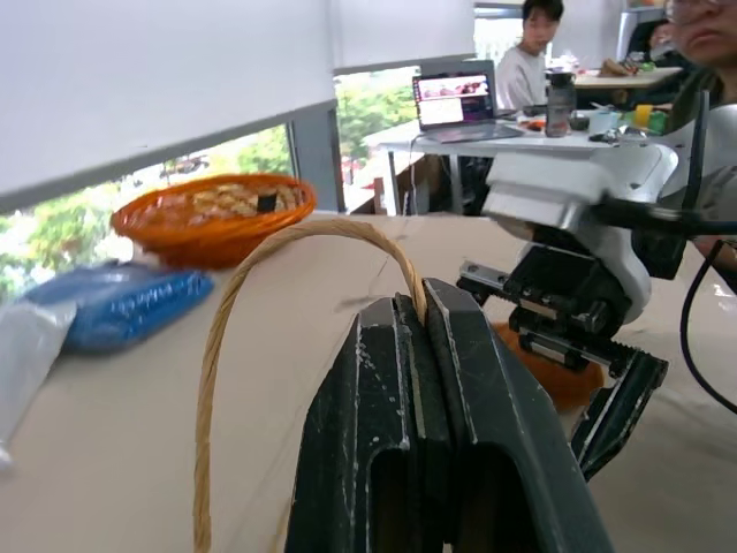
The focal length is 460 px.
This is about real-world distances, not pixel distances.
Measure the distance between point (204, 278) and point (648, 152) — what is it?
17.45 inches

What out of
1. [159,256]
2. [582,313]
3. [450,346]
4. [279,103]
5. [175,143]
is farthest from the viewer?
[279,103]

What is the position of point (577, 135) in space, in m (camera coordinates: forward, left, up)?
(1.294, -0.594, 0.413)

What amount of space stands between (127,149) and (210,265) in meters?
0.35

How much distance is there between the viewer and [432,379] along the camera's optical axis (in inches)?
2.67

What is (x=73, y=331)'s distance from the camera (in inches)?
16.25

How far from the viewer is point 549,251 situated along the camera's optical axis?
0.718 ft

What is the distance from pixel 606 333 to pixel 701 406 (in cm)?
16.8

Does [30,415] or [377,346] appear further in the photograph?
[30,415]

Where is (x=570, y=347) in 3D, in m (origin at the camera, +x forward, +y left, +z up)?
(0.219, -0.097, -0.033)

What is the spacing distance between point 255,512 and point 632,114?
4.672ft

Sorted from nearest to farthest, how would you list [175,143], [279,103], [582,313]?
[582,313]
[175,143]
[279,103]

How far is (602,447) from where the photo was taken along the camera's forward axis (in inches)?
6.65

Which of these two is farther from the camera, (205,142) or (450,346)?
(205,142)

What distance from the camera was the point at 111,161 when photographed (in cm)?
73.8

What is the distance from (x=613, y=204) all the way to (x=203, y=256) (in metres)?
0.48

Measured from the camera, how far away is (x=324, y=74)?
4.105 feet

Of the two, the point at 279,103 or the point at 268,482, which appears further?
the point at 279,103

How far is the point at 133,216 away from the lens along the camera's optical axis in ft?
2.03

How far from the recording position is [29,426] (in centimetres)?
36.0

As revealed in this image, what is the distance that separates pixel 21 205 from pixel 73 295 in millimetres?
294

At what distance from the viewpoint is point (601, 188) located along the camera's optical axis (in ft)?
0.54

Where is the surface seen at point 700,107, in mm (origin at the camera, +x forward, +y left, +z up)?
(223, -164, 85)
